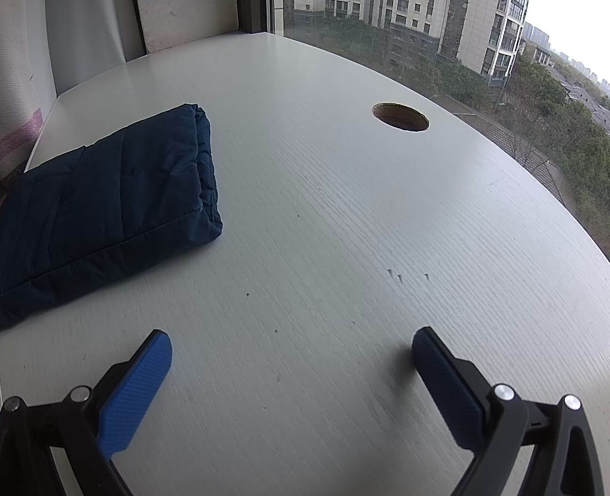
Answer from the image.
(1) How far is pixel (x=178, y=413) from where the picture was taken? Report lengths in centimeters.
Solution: 9.4
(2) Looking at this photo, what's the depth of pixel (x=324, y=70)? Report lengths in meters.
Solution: 0.297
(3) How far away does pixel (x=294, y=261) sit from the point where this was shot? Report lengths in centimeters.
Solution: 14.0
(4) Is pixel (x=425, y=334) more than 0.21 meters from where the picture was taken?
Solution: no
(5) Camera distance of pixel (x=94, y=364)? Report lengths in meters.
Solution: 0.102
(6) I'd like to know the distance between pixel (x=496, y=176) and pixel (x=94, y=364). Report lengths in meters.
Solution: 0.291
